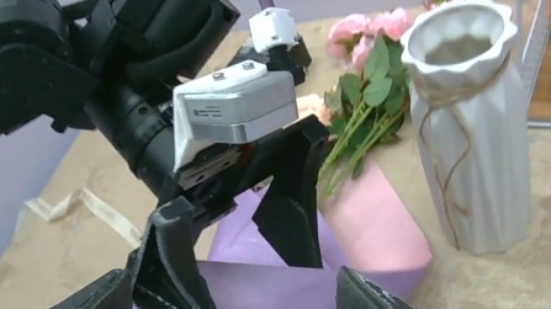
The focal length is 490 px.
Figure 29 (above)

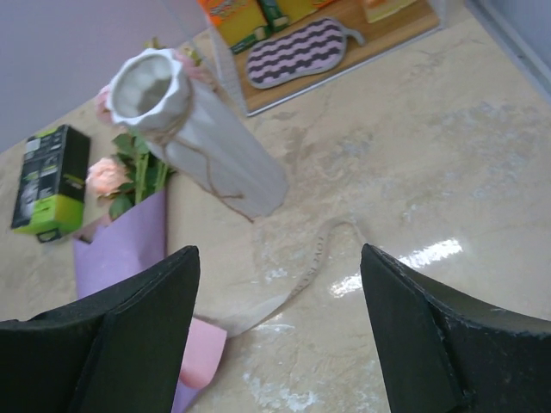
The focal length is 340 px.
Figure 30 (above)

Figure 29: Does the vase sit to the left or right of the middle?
right

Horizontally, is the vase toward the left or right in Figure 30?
left

